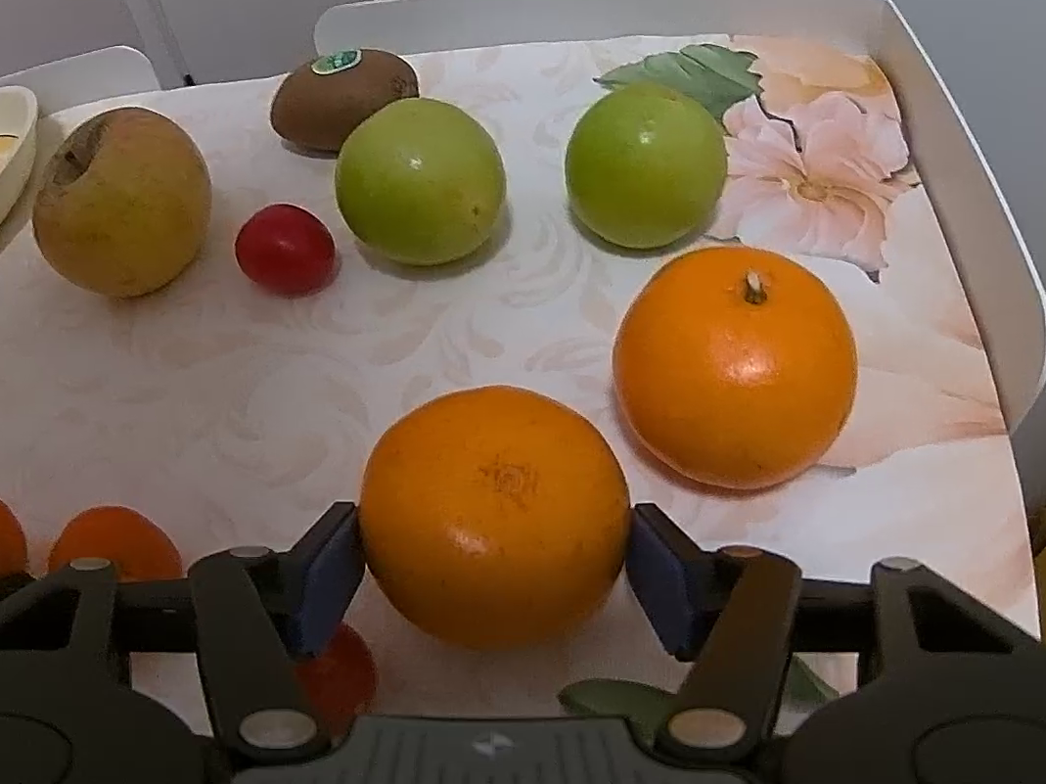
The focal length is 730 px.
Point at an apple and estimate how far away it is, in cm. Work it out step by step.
Pixel: (645, 156)
Endpoints: (573, 134), (716, 201)
Span in the image = √((716 − 573)² + (201 − 134)²) = 158 px
Real span ≈ 5.0 cm
Depth = focal length × real span ÷ span in the image = 730 × 5.0 ÷ 158 = 23.1 cm
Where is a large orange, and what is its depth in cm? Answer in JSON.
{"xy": [492, 495], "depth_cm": 12.0}
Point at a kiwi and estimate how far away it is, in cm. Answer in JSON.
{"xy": [341, 89], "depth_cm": 27.3}
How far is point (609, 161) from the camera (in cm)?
21.6
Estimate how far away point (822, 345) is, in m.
0.150
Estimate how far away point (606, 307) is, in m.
0.222
